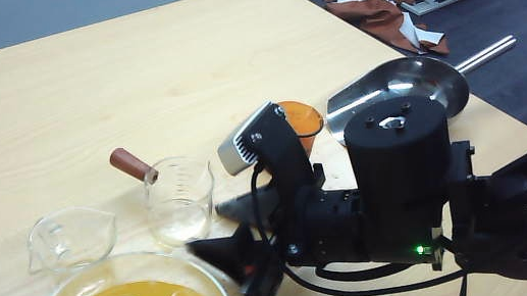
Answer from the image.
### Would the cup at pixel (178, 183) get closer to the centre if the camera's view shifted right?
No

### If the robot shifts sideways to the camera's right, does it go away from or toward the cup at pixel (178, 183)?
Away from

